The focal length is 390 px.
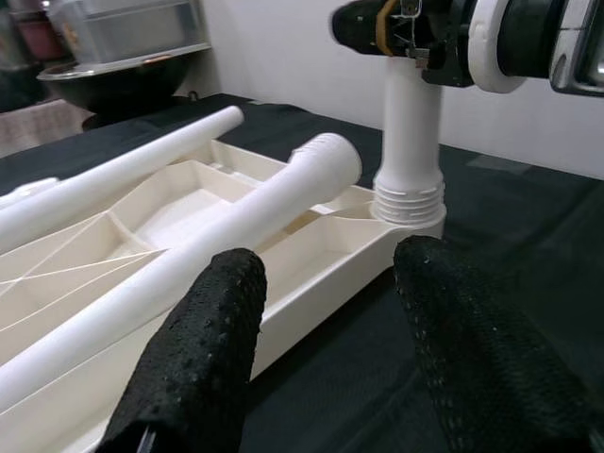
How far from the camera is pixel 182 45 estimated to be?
2.698 ft

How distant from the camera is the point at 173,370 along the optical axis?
59 mm

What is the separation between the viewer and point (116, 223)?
36.1 centimetres

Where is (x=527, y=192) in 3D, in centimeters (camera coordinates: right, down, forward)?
(22.6, -4.1, 39.6)

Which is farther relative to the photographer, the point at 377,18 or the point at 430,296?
the point at 377,18

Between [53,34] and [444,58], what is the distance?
3.419 feet

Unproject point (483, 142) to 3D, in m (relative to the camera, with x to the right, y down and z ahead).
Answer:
(0.216, -0.111, 0.474)

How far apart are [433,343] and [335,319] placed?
0.191 meters

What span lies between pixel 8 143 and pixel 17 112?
76 mm

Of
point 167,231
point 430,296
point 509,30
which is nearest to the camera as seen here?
point 430,296

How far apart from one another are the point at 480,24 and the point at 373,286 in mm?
179

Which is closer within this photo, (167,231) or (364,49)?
(364,49)

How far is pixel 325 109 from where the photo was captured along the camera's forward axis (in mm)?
678

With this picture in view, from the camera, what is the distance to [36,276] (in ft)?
0.926

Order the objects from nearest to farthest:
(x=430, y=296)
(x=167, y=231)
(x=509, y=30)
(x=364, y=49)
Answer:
1. (x=430, y=296)
2. (x=509, y=30)
3. (x=364, y=49)
4. (x=167, y=231)

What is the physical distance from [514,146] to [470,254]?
21.2cm

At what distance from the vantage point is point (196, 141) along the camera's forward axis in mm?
451

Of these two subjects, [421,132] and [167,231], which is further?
[167,231]

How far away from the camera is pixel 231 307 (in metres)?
0.072

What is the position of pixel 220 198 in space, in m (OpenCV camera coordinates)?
(-0.096, -0.036, 0.425)

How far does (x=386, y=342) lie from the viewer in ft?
0.804

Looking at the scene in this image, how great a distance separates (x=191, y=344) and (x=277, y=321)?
173 mm

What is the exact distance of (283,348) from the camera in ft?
0.794
